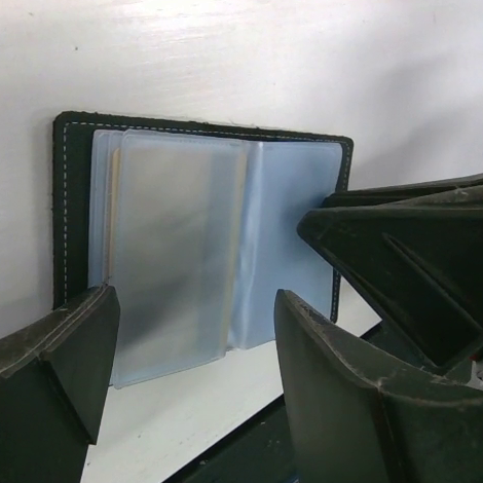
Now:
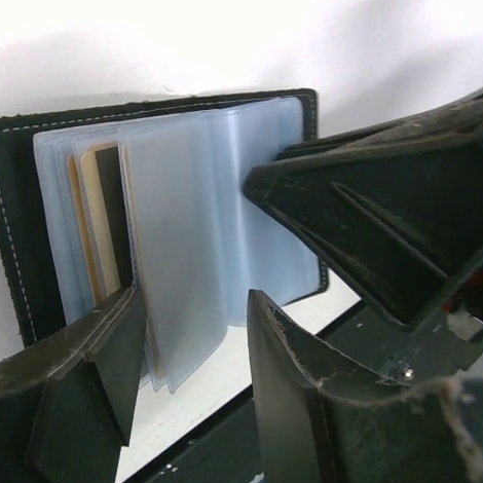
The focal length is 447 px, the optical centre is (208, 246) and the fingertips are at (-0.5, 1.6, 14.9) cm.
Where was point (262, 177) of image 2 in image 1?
[317, 220]
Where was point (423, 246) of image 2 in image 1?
[461, 298]
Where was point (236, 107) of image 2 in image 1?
[288, 143]
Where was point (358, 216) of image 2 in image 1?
[403, 265]
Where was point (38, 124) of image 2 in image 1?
[110, 124]
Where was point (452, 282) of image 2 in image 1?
out of view
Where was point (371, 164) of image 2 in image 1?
[421, 223]
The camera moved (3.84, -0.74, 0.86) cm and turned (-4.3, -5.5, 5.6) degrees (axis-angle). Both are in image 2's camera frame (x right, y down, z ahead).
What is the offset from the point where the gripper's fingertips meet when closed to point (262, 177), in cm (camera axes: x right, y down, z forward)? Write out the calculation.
Match in image 1: (317, 220)
Lens distortion: small
Corrected for the turn = (317, 220) rotated by (4.3, 5.5, -5.6) degrees = (360, 172)
Parallax in x = 360 − 262 = 98 px
Pixels from centre = 360 − 208 = 152 px
Depth = (focal length × move right − pixels from centre × move ahead) / parallax = (447 × 3.84 − 152 × 0.86) / 98 = (1716.48 − 130.72) / 98 = 1585.76 / 98 = 16.2 cm
Right of the camera = (x − centre x) × depth / focal length = (262 − 208) × 16.2 / 447 = 2.0 cm
Down from the camera = (y − centre y) × depth / focal length = (177 − 246) × 16.2 / 447 = -2.5 cm
Offset = (right, down, depth) − fingertips = (2.0, -2.5, 16.2) − (-0.5, 1.6, 14.9) = (2.5, -4.1, 1.3) cm
Would closing now pinch that exact spot? no
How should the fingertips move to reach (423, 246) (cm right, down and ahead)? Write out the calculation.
Match in image 1: (461, 298)
Lens distortion: small
Corrected for the turn = (461, 298) rotated by (4.3, 5.5, -5.6) degrees = (522, 238)
Parallax in x = 522 − 423 = 99 px
Pixels from centre = 522 − 208 = 314 px
Depth = (focal length × move right − pixels from centre × move ahead) / parallax = (447 × 3.84 − 314 × 0.86) / 99 = (1716.48 − 270.04) / 99 = 1446.44 / 99 = 14.6 cm
Right of the camera = (x − centre x) × depth / focal length = (423 − 208) × 14.6 / 447 = 7.0 cm
Down from the camera = (y − centre y) × depth / focal length = (246 − 246) × 14.6 / 447 = 0.0 cm
Offset = (right, down, depth) − fingertips = (7.0, 0.0, 14.6) − (-0.5, 1.6, 14.9) = (7.5, -1.6, -0.3) cm
Would closing now pinch that exact spot? no
